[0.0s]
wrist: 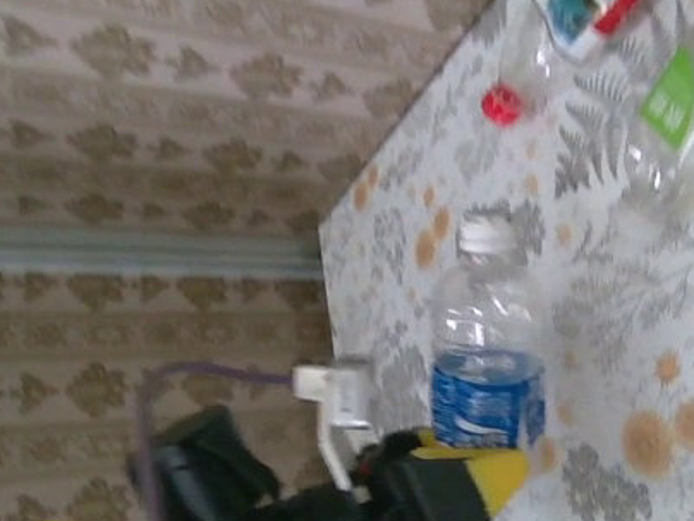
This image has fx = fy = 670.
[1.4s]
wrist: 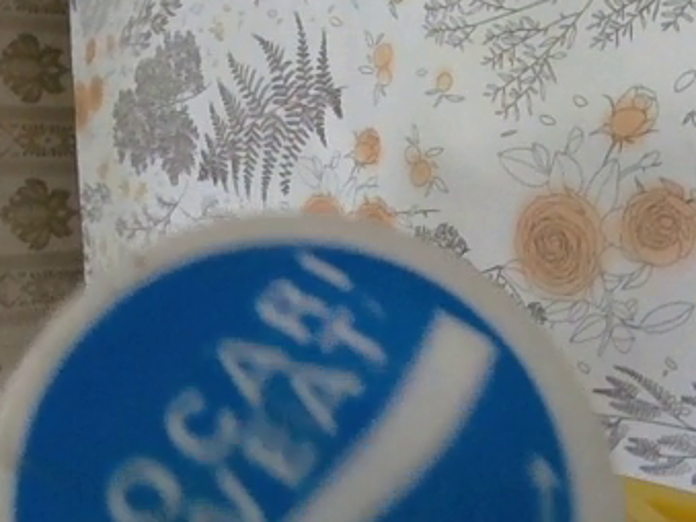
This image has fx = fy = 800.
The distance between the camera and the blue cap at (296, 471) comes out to 7 cm.
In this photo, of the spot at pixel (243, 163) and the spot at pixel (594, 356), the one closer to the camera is the spot at pixel (594, 356).
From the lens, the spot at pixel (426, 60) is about 36 cm away.
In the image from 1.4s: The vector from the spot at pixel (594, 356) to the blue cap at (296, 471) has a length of 26 cm.
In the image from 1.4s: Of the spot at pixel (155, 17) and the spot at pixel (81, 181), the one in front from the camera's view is the spot at pixel (155, 17).
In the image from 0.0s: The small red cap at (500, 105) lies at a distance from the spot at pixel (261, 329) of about 55 cm.
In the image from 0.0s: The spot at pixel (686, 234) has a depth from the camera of 39 cm.
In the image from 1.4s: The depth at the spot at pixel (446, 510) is 7 cm.
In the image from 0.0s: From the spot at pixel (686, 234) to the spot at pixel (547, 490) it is 23 cm.
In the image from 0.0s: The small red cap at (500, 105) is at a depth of 51 cm.
